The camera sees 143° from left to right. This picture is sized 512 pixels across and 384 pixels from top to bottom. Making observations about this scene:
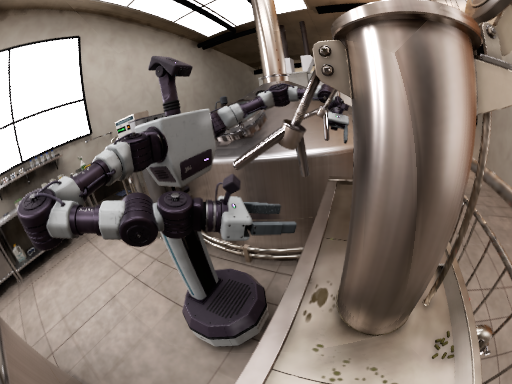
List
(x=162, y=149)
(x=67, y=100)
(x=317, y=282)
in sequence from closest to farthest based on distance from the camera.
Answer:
1. (x=317, y=282)
2. (x=162, y=149)
3. (x=67, y=100)

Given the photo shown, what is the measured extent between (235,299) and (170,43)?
601.1 centimetres

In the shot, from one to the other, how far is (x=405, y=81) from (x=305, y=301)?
1.258ft

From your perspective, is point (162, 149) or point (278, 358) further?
point (162, 149)

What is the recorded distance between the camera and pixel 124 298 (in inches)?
54.24

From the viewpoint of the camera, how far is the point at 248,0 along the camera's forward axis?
9.662ft

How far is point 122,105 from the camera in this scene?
11.363ft

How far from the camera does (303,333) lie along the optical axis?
289 millimetres

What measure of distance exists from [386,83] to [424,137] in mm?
56

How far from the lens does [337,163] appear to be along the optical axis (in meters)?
1.321

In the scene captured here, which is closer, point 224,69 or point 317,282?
point 317,282

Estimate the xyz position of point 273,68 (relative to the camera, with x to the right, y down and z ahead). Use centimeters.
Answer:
(20.7, -146.0, 212.0)

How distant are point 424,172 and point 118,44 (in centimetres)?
530.4

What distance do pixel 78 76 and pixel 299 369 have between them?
186.19 inches

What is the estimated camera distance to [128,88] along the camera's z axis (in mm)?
3499

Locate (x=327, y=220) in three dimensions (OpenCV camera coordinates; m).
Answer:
(0.210, 0.084, 0.575)

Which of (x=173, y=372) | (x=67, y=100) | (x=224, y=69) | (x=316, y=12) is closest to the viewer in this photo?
(x=173, y=372)

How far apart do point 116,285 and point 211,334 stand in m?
1.263

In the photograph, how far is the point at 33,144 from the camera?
1.888 meters

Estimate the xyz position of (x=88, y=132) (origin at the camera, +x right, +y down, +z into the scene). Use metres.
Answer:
(-3.183, -1.131, 2.873)

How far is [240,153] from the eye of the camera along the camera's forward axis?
1.410 m

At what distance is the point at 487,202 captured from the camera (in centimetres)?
158.2

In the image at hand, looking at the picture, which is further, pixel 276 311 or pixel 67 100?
pixel 67 100
